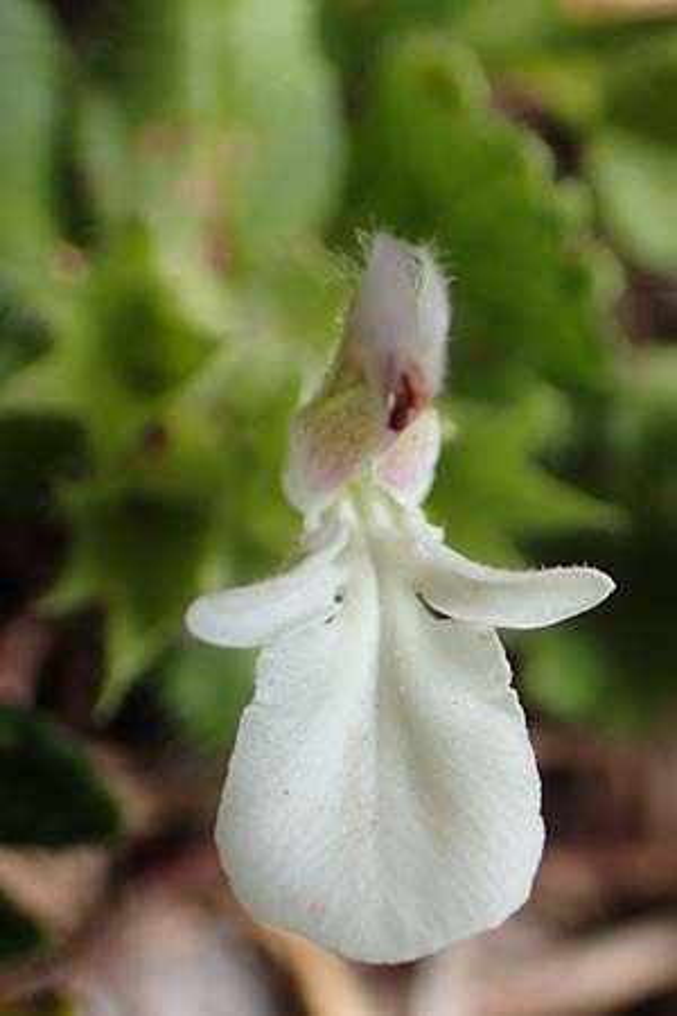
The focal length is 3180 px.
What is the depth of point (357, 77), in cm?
11.0
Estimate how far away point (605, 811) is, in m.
0.119
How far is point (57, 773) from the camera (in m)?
0.083
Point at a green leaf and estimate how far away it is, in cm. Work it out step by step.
Location: (486, 224)
Opposite edges: (391, 57), (576, 391)
Apparent size = √((576 - 391)² + (391 - 57)²) = 382 px
Physical size ≈ 1.2 cm
Distance from the camera = focal length · physical size / apparent size = 3180 · 1.2 / 382 = 10.0 cm
